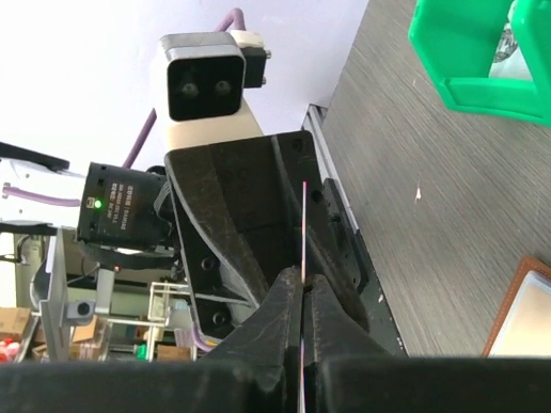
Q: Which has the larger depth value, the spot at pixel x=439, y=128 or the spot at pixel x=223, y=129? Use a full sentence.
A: Checking the spot at pixel x=439, y=128 against the spot at pixel x=223, y=129, the farther from the camera turns out to be the spot at pixel x=439, y=128.
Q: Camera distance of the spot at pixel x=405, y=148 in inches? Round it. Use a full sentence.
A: In camera coordinates, the spot at pixel x=405, y=148 has a depth of 18 inches.
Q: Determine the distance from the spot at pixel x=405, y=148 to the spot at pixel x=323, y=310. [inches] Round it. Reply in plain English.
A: Straight-line distance, the spot at pixel x=405, y=148 to the spot at pixel x=323, y=310: 15 inches.
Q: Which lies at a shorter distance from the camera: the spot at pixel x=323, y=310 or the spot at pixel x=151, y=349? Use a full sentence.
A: Checking the spot at pixel x=323, y=310 against the spot at pixel x=151, y=349, the one with less depth is the spot at pixel x=323, y=310.
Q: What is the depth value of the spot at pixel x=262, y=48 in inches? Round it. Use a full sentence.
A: From the viewpoint of this photo, the spot at pixel x=262, y=48 is 10 inches away.
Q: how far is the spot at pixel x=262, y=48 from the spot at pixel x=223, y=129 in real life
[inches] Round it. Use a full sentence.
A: The Euclidean distance from the spot at pixel x=223, y=129 to the spot at pixel x=262, y=48 measures 2 inches.
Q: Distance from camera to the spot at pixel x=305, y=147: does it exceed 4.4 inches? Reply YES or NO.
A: YES
